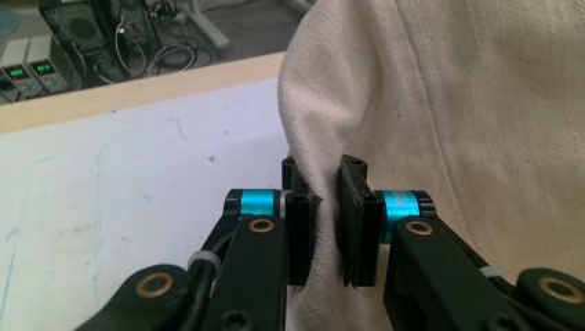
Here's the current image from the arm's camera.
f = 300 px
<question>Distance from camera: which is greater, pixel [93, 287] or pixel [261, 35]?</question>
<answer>Pixel [261, 35]</answer>
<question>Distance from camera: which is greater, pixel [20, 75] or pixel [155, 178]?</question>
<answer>Pixel [20, 75]</answer>
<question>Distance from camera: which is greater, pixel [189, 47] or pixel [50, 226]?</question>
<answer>Pixel [189, 47]</answer>
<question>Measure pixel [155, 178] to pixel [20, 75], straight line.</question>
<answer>About 147 cm</answer>
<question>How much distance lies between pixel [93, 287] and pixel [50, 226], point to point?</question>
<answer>About 7 cm</answer>
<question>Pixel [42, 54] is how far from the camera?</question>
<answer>About 125 cm</answer>
